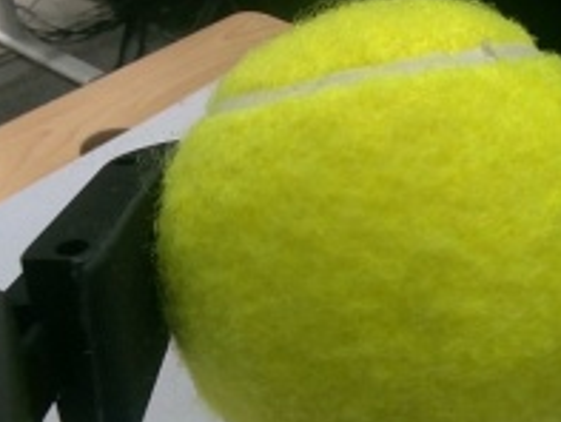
Query: Camera-to-pixel (98,394) range?
A) 16.3 centimeters
B) 8.1 centimeters
Result: B) 8.1 centimeters
Query: Give me the range from the camera to pixel (95,283).
A) 4.3 centimeters
B) 7.6 centimeters
C) 2.5 centimeters
Result: B) 7.6 centimeters
Query: Depth to pixel (223,383), please.
A) 4.1 centimeters
B) 8.1 centimeters
Result: B) 8.1 centimeters
Query: How much further away from here is pixel (46,41) than pixel (442,337)?
A) 94.2 centimeters
B) 191.7 centimeters
Result: B) 191.7 centimeters
